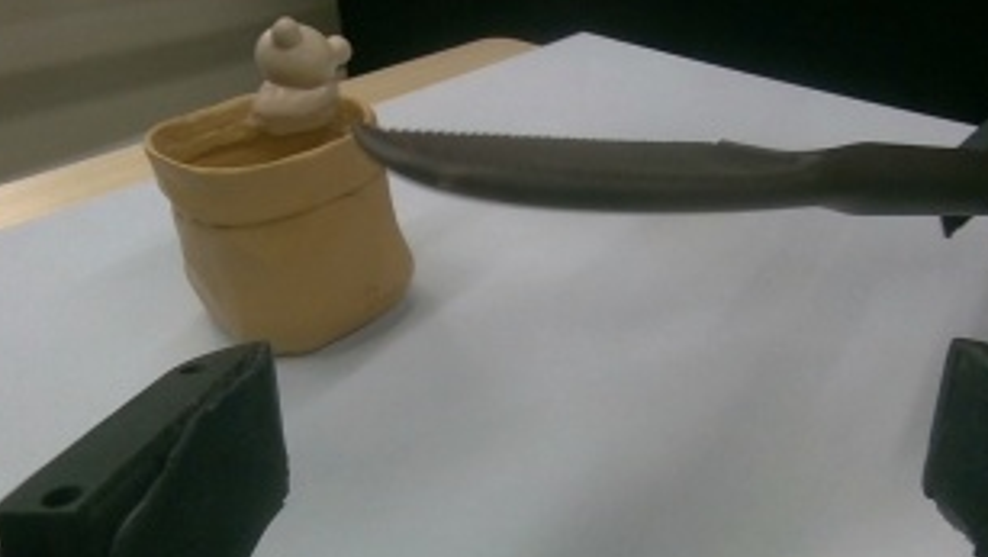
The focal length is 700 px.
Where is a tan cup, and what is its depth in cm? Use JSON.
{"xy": [297, 252], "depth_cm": 23.6}
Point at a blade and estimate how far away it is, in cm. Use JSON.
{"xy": [870, 178], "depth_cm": 17.3}
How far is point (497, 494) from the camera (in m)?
0.21
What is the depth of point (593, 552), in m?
0.20
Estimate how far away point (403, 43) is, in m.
1.40
